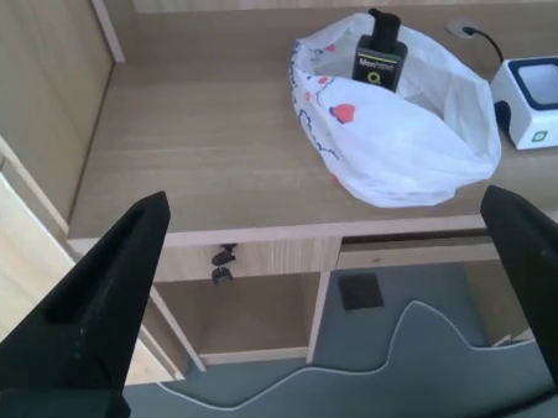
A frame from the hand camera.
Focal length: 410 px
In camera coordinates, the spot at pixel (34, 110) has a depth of 415 mm.
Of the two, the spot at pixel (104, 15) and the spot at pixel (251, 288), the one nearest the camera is the spot at pixel (104, 15).
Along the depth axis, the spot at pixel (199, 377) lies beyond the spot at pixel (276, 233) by 564 mm.
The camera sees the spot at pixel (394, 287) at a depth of 1180 mm.
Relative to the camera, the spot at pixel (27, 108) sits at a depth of 406 mm.
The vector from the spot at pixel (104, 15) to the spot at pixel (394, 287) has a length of 982 mm.
